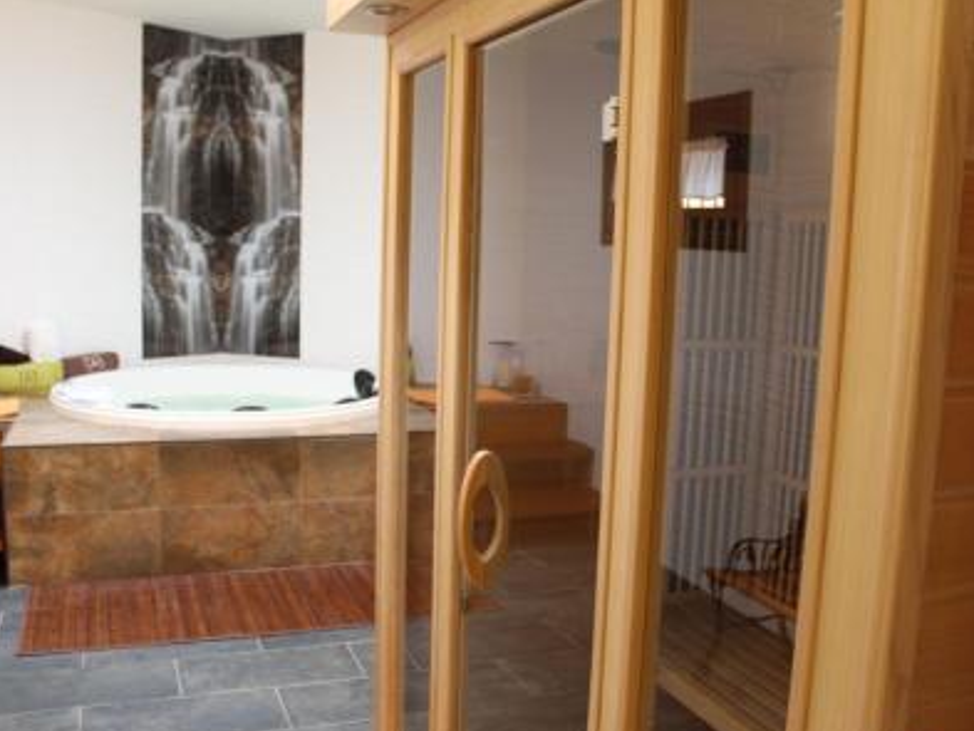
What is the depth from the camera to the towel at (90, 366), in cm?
573.0
